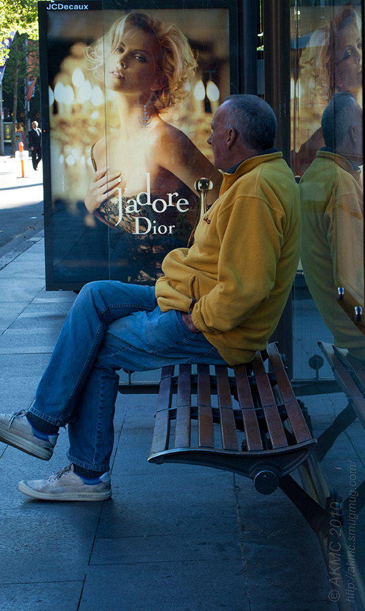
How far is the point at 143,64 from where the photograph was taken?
512 cm

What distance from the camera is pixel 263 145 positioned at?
9.07ft

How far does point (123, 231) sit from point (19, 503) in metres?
2.85

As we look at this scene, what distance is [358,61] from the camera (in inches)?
74.1

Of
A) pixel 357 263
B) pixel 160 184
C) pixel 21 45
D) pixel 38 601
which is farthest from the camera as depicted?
pixel 21 45

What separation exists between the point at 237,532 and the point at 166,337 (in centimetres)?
78

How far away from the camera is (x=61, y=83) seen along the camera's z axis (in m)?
5.67

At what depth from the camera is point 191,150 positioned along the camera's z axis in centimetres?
534

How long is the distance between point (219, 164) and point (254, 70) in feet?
6.11

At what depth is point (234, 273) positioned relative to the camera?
101 inches

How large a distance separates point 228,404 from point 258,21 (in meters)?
2.86

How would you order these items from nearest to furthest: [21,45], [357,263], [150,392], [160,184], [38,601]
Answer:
[357,263], [38,601], [150,392], [160,184], [21,45]

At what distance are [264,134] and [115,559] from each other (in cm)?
163

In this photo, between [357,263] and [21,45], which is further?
[21,45]

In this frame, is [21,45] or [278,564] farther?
[21,45]

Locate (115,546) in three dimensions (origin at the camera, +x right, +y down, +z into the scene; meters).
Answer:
(-0.24, 0.87, 2.66)

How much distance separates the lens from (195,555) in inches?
102

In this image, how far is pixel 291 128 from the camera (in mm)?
3547

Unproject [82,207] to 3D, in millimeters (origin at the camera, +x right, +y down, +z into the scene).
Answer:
(-802, -785, 5883)

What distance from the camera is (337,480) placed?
8.01 ft

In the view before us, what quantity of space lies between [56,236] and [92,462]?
3278 millimetres

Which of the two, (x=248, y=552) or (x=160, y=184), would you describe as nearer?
(x=248, y=552)

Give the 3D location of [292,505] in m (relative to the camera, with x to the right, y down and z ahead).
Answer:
(0.44, 0.81, 2.98)
